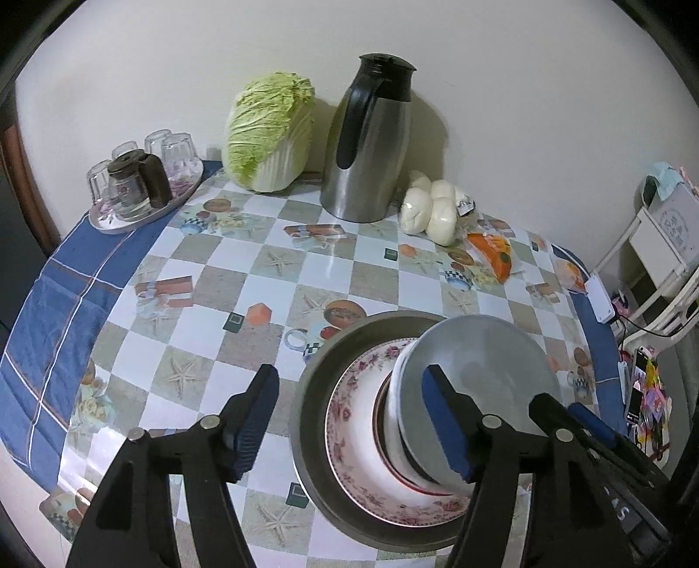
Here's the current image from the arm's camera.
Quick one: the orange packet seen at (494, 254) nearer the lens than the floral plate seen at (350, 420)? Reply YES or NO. NO
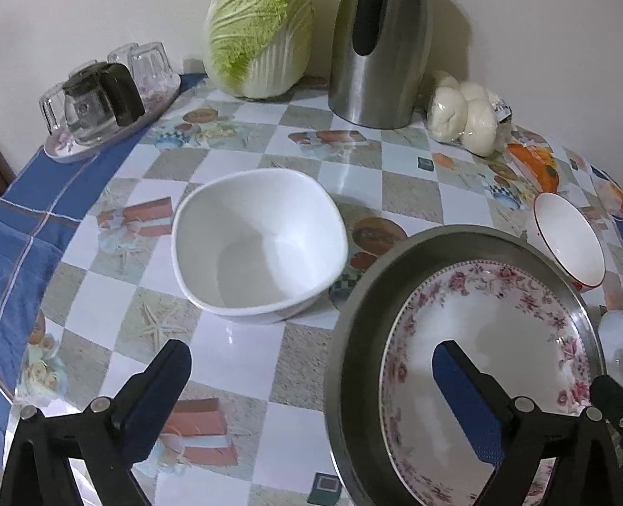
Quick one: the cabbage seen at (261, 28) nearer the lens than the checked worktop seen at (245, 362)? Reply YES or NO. NO
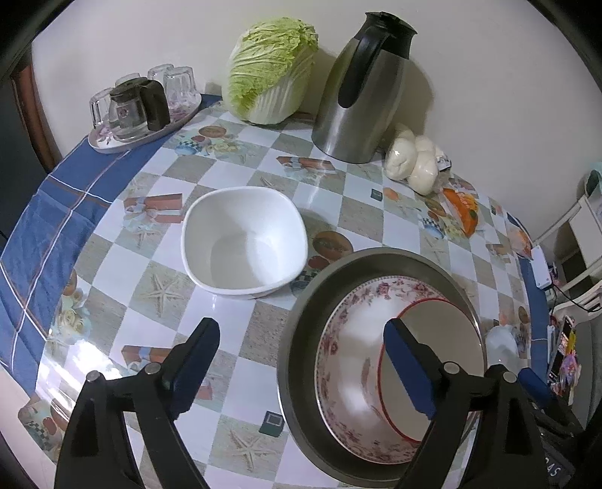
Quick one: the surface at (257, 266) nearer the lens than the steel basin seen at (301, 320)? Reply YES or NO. NO
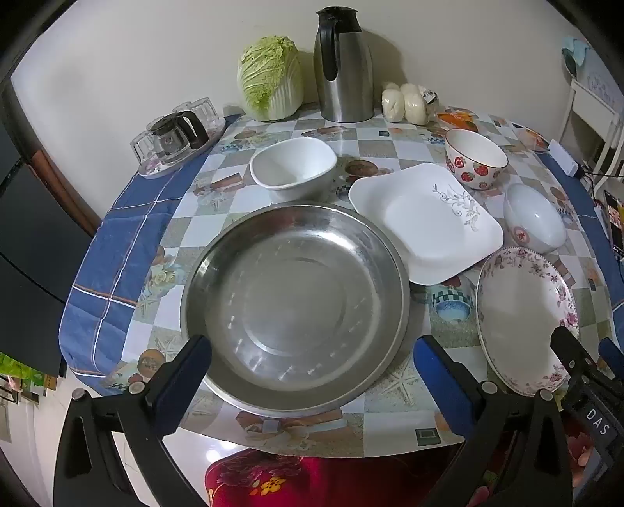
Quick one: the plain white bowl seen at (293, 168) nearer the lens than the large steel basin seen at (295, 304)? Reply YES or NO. NO
